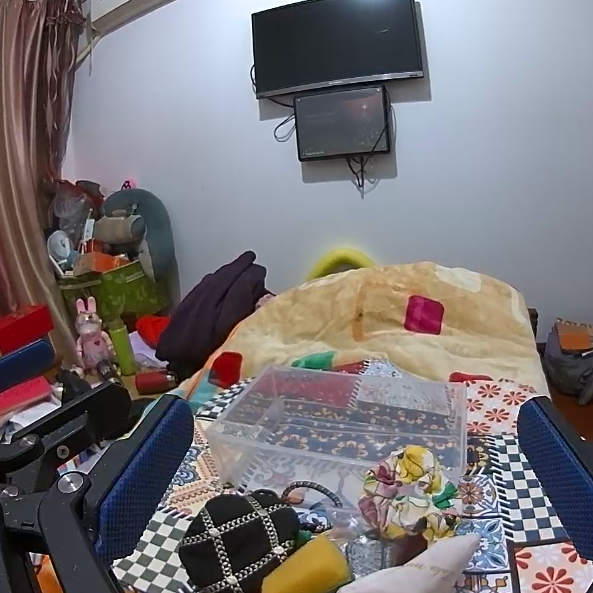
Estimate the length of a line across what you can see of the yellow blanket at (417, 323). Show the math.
True size ≈ 69.2 cm
Endpoints: (252, 314), (532, 330)
Size in pixels = √((532 - 252)² + (330 - 314)²) = 280 px
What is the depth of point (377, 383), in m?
0.473
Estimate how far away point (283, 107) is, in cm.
155.9
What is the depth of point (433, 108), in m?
1.446
